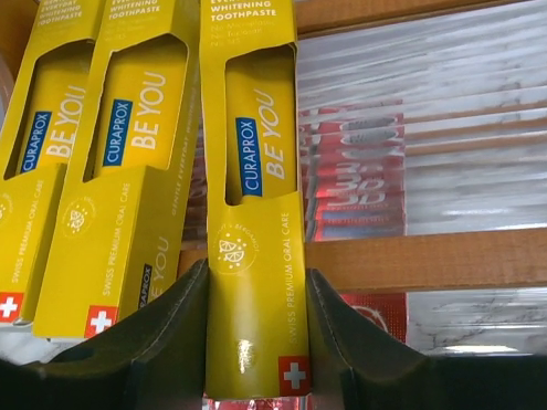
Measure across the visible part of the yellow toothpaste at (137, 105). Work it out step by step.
Physical size ~ 3.1 cm
Endpoints: (103, 100), (179, 111)
Size in the image = sqrt((179 - 103)**2 + (111 - 100)**2) = 77 px
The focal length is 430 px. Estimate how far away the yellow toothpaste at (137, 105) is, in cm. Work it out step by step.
Distance from the camera = focal length * physical size / size in the image = 430 * 3.1 / 77 = 17.3 cm
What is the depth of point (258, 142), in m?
0.151
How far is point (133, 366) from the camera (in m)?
0.063
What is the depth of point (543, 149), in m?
0.316
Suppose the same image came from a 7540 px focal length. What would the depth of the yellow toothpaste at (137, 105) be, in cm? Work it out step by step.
Distance from the camera = focal length * physical size / size in the image = 7540 * 3.1 / 77 = 303.6 cm
